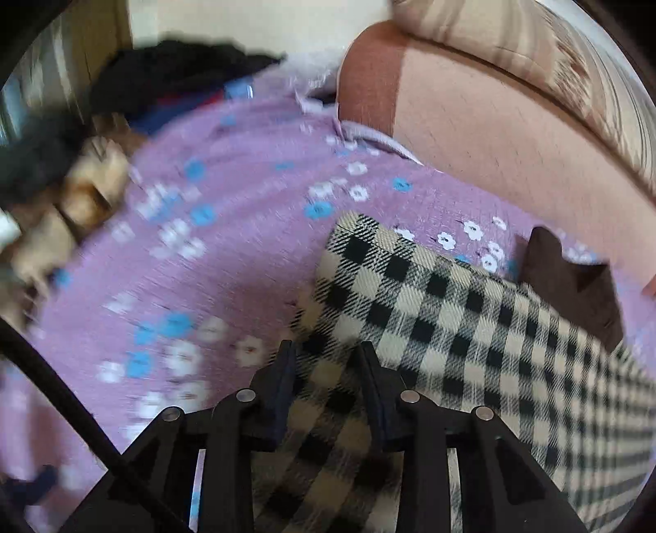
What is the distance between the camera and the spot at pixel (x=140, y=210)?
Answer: 8.6 inches
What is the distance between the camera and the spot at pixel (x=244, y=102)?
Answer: 11.4 inches
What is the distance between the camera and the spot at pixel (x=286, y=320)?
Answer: 6.4 inches
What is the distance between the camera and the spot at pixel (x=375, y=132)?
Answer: 12.3 inches
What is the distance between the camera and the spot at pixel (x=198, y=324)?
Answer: 6.1 inches
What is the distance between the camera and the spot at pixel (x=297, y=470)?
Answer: 3.8 inches
